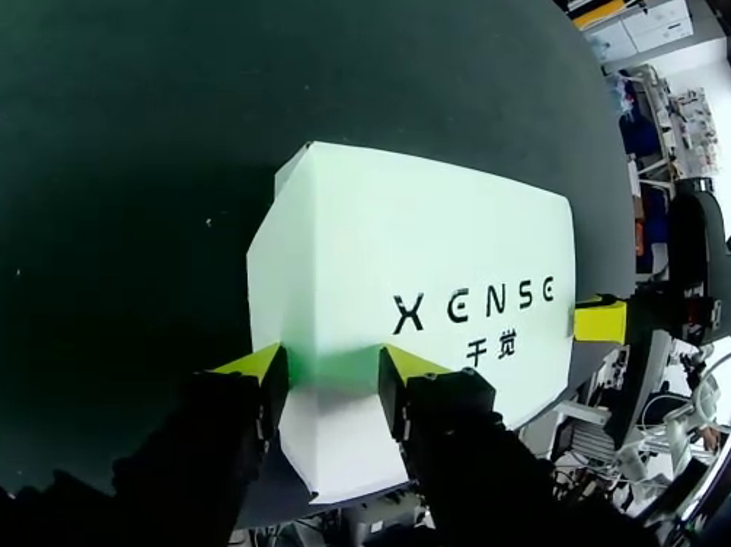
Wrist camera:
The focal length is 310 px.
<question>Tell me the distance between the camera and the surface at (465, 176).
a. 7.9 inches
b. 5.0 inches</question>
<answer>b. 5.0 inches</answer>
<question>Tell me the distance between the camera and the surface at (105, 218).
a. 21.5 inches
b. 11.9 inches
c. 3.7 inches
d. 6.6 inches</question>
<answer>c. 3.7 inches</answer>
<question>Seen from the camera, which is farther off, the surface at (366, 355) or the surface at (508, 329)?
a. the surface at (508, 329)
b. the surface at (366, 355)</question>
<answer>a. the surface at (508, 329)</answer>
